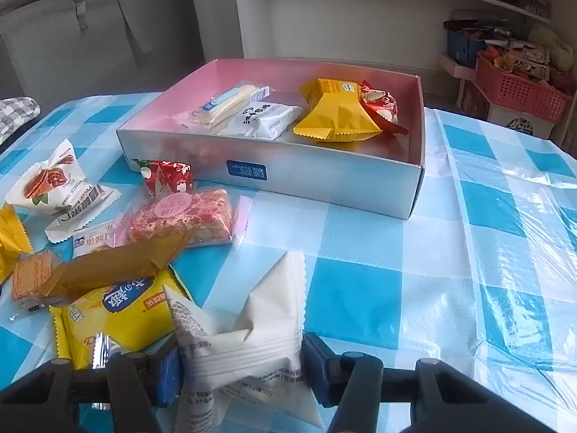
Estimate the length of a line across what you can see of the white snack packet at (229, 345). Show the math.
Physical span ≈ 4.2 cm
Endpoints: (180, 350), (301, 340)
Apparent span = √((301 − 180)² + (350 − 340)²) = 121 px
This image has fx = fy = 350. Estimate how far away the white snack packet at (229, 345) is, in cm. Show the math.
Depth = focal length × physical span ÷ apparent span = 350 × 4.2 ÷ 121 = 12.1 cm
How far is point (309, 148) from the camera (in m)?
0.219
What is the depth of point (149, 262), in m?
0.193
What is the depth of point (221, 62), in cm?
38.6
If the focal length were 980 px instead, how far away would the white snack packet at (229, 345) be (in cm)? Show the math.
Depth = focal length × physical span ÷ apparent span = 980 × 4.2 ÷ 121 = 34.0 cm
